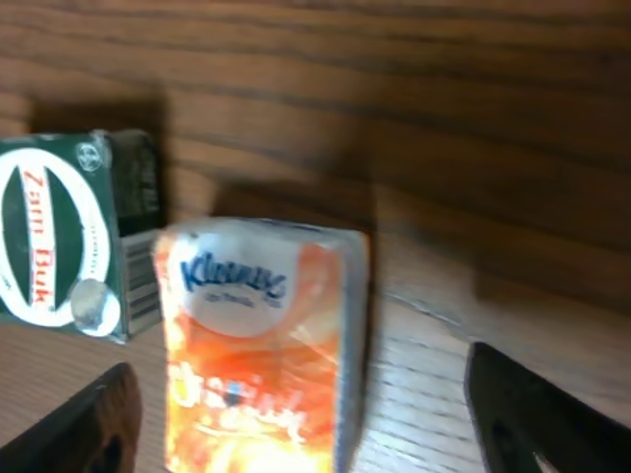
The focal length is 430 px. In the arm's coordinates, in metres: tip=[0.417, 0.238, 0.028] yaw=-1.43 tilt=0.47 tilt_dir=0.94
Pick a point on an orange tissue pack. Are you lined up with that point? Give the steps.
Orange tissue pack: at (266, 343)
Spot straight below the gripper: (298, 378)
Error right in the image ~ -0.008 m
Error up in the image ~ 0.007 m
Image right, in the arm's axes = (cos(yaw), sin(yaw)) = (cos(-1.43), sin(-1.43)) = (0.140, -0.990)
Image up, in the arm's axes = (-sin(yaw), cos(yaw)) = (0.990, 0.140)
Move = error right * image right + error up * image up = -0.008 * (0.140, -0.990) + 0.007 * (0.990, 0.140) = (0.006, 0.009) m
New position = tip + move = (0.417, 0.238) + (0.006, 0.009) = (0.423, 0.247) m
Length of the move = sqrt(0.006**2 + 0.009**2) = 0.011 m
Lined up (within 0.02 m)? 0.011 < 0.02, so yes
